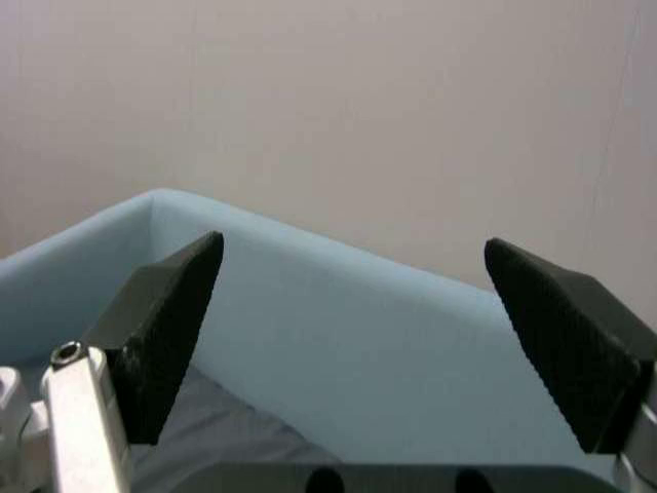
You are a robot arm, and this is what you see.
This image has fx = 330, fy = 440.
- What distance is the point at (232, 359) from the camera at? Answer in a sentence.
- The camera is 96.4cm from the point at (232, 359).
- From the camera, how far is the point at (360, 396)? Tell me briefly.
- Approximately 78.6cm.
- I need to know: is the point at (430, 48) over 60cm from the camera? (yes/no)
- Yes.
